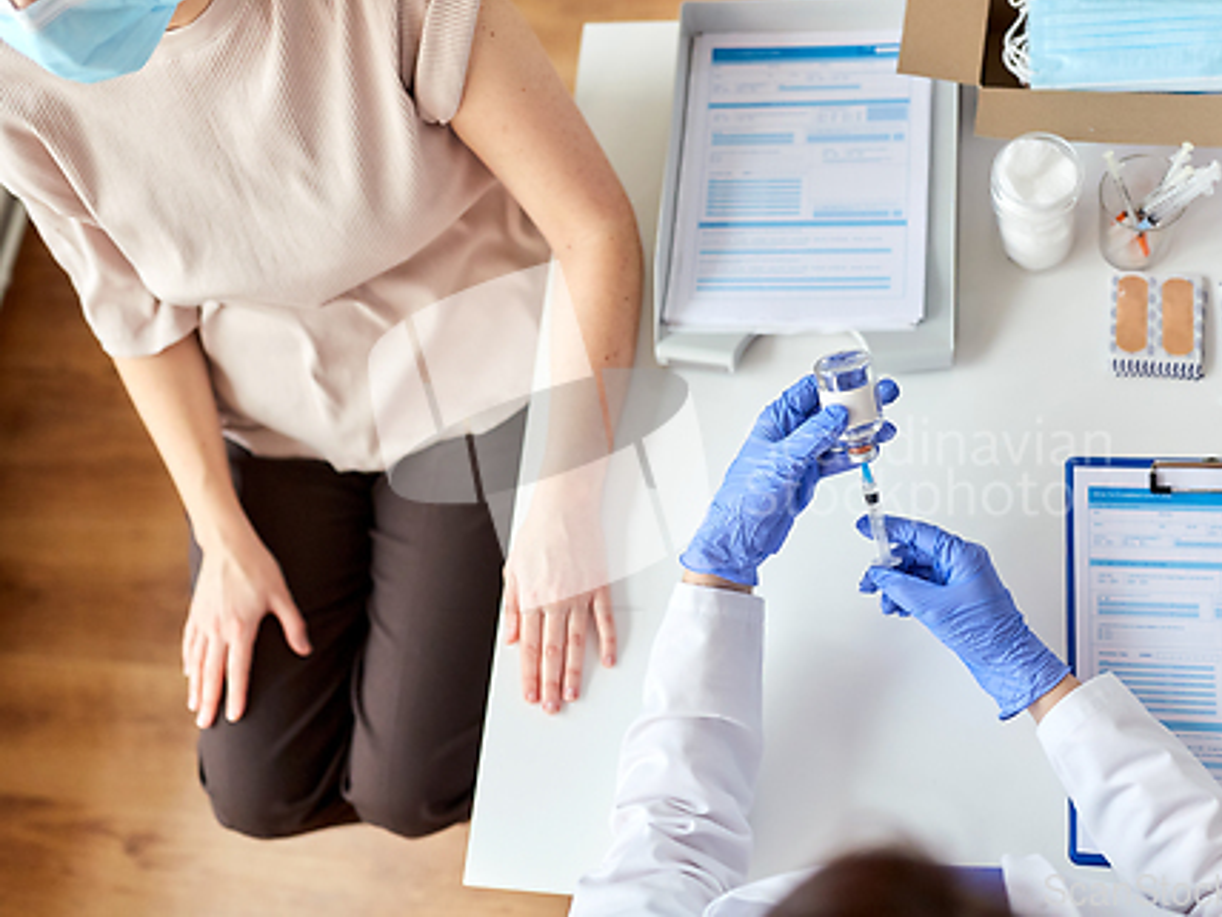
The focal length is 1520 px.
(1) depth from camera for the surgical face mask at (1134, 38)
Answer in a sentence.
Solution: The surgical face mask at (1134, 38) has a depth from the camera of 47.3 in.
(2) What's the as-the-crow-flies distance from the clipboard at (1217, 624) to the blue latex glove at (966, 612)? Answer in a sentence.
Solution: As the crow flies, the clipboard at (1217, 624) to the blue latex glove at (966, 612) is 7.7 in.
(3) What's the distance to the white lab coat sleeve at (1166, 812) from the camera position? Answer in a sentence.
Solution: The camera sees the white lab coat sleeve at (1166, 812) at a depth of 41.4 in.
